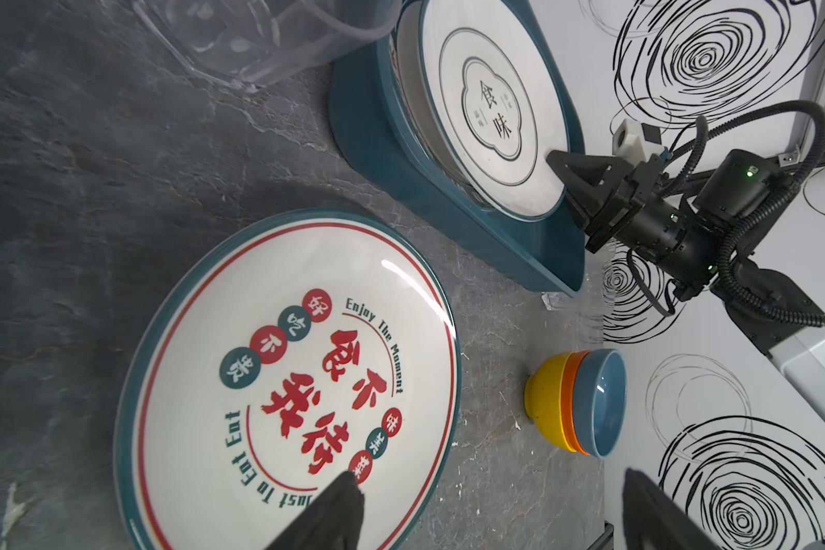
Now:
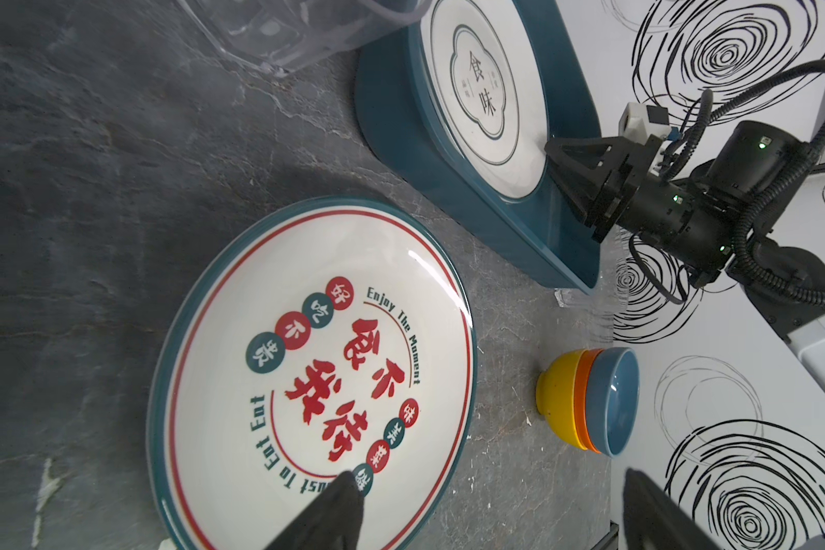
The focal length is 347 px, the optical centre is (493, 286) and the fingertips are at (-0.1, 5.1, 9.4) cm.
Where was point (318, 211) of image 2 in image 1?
[291, 225]
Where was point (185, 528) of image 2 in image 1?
[155, 549]
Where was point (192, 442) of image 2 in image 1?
[163, 460]
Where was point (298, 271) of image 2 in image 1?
[272, 285]
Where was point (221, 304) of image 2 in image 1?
[191, 321]
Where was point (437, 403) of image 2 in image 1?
[421, 412]
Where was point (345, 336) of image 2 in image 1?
[324, 348]
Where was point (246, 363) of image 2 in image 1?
[220, 379]
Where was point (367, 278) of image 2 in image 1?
[345, 289]
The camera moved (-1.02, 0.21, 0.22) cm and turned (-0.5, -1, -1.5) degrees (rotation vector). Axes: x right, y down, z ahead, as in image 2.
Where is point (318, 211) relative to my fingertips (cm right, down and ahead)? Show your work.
Match in image 1: (291, 225)
Lens distortion: small
Without the rotation = (291, 225) rotated by (0.5, 1, 1.5) degrees = (300, 217)
Disparity in x = 300 - 318 = -18 px
Pixels from centre = 300 - 493 = -193 px
Depth = (focal length × move right - pixels from centre × move ahead) / disparity = (347 × (-1.02) - (-193) × 0.22) / (-18) = (-353.94 - (-42.46)) / (-18) = -311.48 / (-18) = 17.3 cm
Right of the camera ≈ -8.7 cm
Down from the camera ≈ -3.5 cm
From the fingertips = (right, down, depth) - fingertips = (-8.7, -3.5, 17.3) - (-0.1, 5.1, 9.4) = (-8.6, -8.6, 7.9) cm
Would closing now pinch that exact spot? no
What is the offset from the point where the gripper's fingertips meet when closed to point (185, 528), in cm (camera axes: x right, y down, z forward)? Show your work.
Match in image 1: (155, 549)
Lens distortion: small
Without the rotation = (155, 549) rotated by (0.5, 1, 1.5) degrees = (162, 531)
Disparity in x = 162 - 185 = -23 px
Pixels from centre = 162 - 493 = -331 px
Depth = (focal length × move right - pixels from centre × move ahead) / disparity = (347 × (-1.02) - (-331) × 0.22) / (-23) = (-353.94 - (-72.82)) / (-23) = -281.12 / (-23) = 12.2 cm
Right of the camera ≈ -10.9 cm
Down from the camera ≈ 8.0 cm
From the fingertips = (right, down, depth) - fingertips = (-10.9, 8.0, 12.2) - (-0.1, 5.1, 9.4) = (-10.8, 2.9, 2.8) cm
Would closing now pinch that exact spot? no
